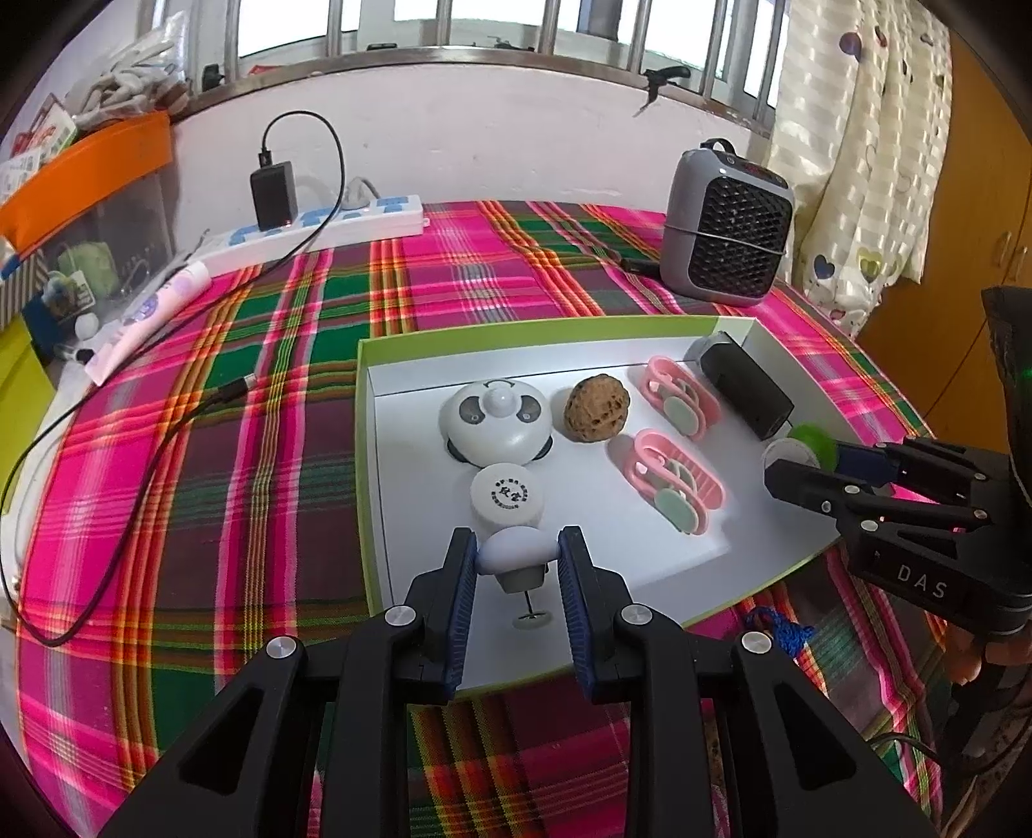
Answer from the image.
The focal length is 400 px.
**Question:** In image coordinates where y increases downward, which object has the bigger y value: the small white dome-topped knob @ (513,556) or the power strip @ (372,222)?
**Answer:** The small white dome-topped knob.

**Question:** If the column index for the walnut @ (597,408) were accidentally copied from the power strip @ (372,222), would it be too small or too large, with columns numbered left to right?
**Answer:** Too small.

